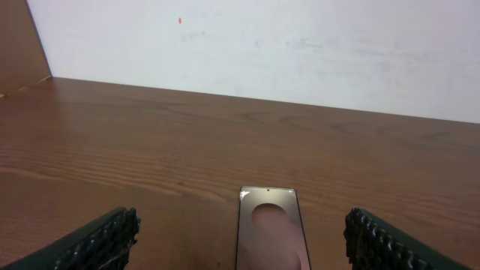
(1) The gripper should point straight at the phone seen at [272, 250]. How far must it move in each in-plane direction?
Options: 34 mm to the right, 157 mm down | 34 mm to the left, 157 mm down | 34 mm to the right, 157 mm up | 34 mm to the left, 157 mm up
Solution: 34 mm to the right, 157 mm down
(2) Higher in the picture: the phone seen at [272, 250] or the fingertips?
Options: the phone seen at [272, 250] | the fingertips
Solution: the fingertips
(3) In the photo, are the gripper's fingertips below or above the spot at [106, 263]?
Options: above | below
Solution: above
